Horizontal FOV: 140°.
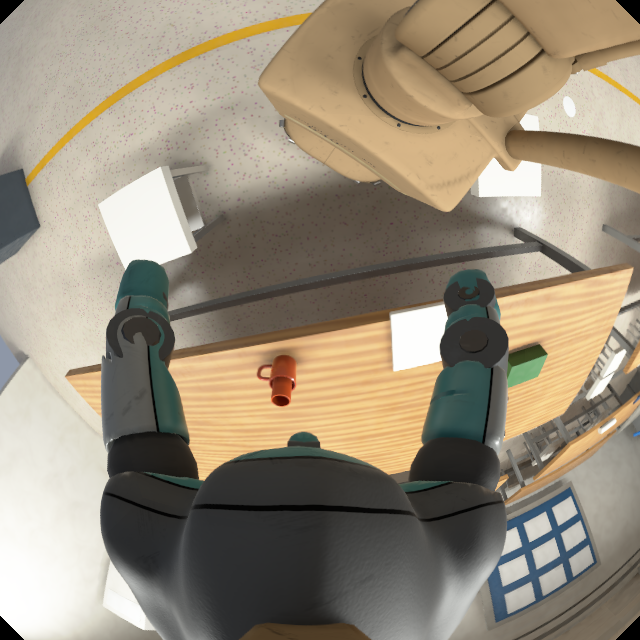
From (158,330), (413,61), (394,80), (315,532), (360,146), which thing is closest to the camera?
(315,532)

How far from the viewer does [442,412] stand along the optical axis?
60mm

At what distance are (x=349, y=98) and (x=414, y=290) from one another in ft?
4.48

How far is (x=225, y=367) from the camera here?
720 millimetres

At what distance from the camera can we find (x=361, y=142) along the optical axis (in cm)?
30.6

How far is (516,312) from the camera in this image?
2.100ft

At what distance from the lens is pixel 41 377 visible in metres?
1.94

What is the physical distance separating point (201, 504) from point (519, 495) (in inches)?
203.95

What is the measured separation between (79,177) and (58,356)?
2.00 metres

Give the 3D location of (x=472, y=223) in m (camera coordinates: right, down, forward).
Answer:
(0.878, -0.556, 1.267)

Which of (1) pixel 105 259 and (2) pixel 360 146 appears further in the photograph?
(1) pixel 105 259

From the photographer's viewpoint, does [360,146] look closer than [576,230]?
Yes

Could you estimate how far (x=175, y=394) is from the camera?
6.3cm

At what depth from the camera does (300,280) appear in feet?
3.94

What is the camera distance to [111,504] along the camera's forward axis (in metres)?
0.03

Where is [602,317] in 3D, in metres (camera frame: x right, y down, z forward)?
(1.242, -0.011, 0.671)

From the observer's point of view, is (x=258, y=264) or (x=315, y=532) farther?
(x=258, y=264)

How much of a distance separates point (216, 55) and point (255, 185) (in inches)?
30.02

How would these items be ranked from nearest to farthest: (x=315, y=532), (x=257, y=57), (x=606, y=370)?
1. (x=315, y=532)
2. (x=257, y=57)
3. (x=606, y=370)

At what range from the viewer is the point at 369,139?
0.986 feet

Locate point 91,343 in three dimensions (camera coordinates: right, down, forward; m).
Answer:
(-2.012, 0.207, 1.691)

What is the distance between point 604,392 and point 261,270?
627.0 cm

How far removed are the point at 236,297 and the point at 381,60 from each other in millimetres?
1151
